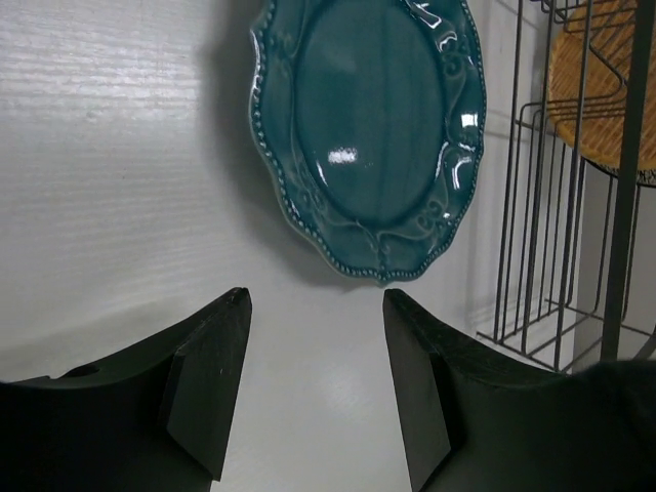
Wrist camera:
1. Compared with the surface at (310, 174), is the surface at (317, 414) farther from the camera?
yes
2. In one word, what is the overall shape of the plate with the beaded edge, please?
Oval
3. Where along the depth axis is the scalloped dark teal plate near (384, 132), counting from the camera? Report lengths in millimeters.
243mm
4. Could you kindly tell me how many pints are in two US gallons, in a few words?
16 US pints
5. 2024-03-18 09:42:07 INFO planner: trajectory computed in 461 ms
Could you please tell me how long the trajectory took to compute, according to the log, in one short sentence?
The trajectory took 461 ms to compute.
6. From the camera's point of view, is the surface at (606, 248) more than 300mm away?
yes
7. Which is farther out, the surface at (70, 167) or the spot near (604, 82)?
the spot near (604, 82)
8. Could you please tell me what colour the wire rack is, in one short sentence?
The wire rack is black.
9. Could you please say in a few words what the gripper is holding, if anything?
Nothing, the gripper is empty.
